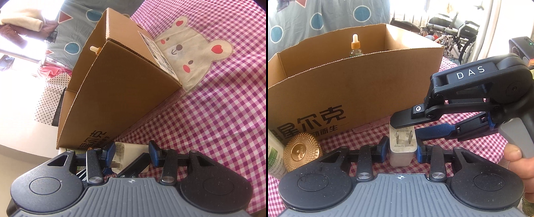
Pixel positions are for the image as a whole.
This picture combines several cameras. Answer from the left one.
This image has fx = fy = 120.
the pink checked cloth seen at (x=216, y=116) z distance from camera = 4.2 inches.
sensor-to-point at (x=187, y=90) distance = 5.6 inches.
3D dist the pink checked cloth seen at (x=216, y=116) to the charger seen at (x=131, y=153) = 3.9 inches.
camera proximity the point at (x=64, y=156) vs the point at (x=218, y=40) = The point at (x=64, y=156).
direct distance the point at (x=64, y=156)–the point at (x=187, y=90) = 5.8 inches.
